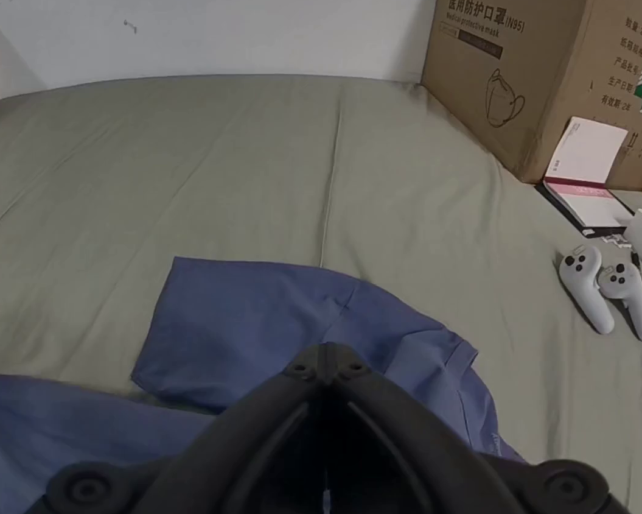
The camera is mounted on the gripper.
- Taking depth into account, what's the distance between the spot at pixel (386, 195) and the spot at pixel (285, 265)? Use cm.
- 21.1 cm
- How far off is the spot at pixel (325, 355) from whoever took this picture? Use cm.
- 10.4 cm
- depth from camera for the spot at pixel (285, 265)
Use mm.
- 390 mm
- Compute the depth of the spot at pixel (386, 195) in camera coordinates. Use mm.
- 511 mm
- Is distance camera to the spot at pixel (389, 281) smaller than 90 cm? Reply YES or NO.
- YES
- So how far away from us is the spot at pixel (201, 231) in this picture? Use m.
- 0.421 m
